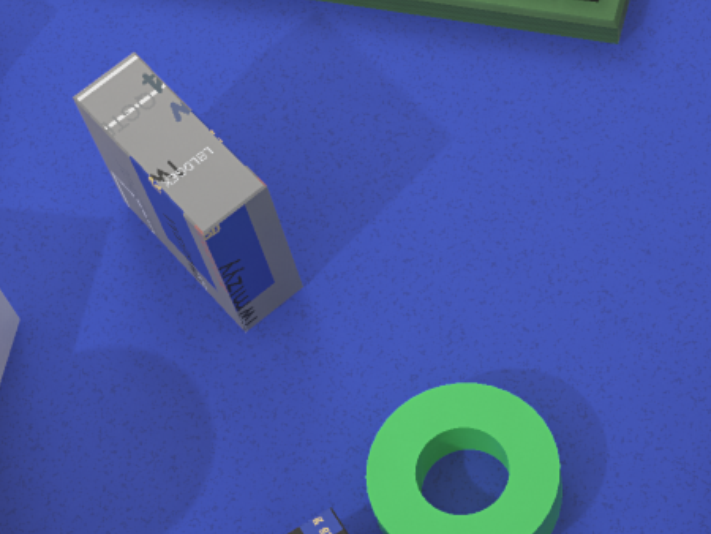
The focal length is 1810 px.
> How much distance separates the camera from the box @ (x=190, y=190) (millimetres)? No need to be exact. Use a full sentence.
From where the picture was taken, the box @ (x=190, y=190) is about 614 millimeters away.
> What distance separates point (x=539, y=100) from the camera (millimetres)? No need to be exact. Use a full sentence.
Point (x=539, y=100) sits 698 millimeters from the camera.
> How far does point (x=201, y=500) lie from the point of view of this shot (millimetres)? No need to be exact. Use a full sentence.
Point (x=201, y=500) appears at a camera distance of 638 millimeters.
> What's nearer the camera in this picture, point (x=550, y=498) or point (x=277, y=191)? Use a full sentence.
The nearer to the camera, of point (x=550, y=498) and point (x=277, y=191), is point (x=550, y=498).
> At what distance from the camera does point (x=220, y=315) appear (millimetres)? No need to be exact. Use a full sentence.
Looking through the camera, point (x=220, y=315) is about 673 millimeters away.
> Depth to point (x=398, y=465), please. Measure in millimetres. No need to be exact. Use a full sentence.
Point (x=398, y=465) is at a depth of 612 millimeters.
> Camera-to-point (x=517, y=98) range (millimetres)? No need to be exact. Use a full sentence.
Relative to the camera, point (x=517, y=98) sits at a depth of 700 millimeters.
> Straight-line distance, point (x=201, y=500) to the box @ (x=190, y=190) (millimetres)? No need to be exact. Use a full sentence.
The vector from point (x=201, y=500) to the box @ (x=190, y=190) has a length of 111 millimeters.
